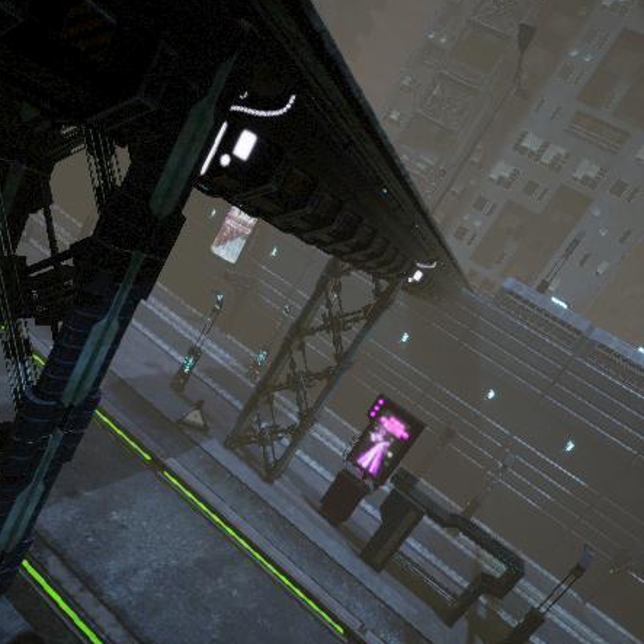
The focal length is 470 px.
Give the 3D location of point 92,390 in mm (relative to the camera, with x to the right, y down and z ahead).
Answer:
(-3436, 1053, 6853)

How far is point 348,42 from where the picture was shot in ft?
191

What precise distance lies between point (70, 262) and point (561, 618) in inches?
1445

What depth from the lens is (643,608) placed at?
85.0ft

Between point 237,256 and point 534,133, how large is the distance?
91.6 ft

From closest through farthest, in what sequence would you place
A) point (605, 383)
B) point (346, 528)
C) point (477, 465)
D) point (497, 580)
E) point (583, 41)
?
point (497, 580) → point (346, 528) → point (605, 383) → point (477, 465) → point (583, 41)

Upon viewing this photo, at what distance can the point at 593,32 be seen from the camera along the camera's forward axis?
41562 millimetres

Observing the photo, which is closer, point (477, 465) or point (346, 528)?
point (346, 528)

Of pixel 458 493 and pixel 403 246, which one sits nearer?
pixel 403 246

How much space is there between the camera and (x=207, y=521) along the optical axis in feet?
56.4

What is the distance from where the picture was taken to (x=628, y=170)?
131 ft

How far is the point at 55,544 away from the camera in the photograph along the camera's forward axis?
12956 millimetres

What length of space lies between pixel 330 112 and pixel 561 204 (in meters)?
44.6

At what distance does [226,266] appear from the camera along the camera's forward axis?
1443 inches

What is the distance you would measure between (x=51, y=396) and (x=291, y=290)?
94.0 ft

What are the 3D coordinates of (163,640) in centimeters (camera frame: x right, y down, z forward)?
(-441, 886, 1191)

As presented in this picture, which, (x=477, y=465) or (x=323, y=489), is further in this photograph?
(x=477, y=465)

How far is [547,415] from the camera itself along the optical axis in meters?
28.3

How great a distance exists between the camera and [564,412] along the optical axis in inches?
1096

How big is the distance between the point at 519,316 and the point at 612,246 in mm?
16867

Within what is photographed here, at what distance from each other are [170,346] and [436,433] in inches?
712

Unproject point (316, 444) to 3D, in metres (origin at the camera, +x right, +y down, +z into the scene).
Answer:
(-0.34, 7.25, 26.53)

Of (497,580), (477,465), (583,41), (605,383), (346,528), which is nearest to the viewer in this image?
(497,580)
